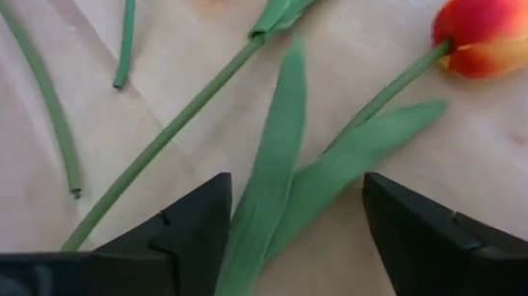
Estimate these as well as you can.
> In the gripper's own frame, where vertically is the yellow-orange tulip at 510,23 compared with the gripper's line of pointing? Round it.
Up 2 inches
> To center the gripper on the yellow-orange tulip at 510,23, go left or right?
Right
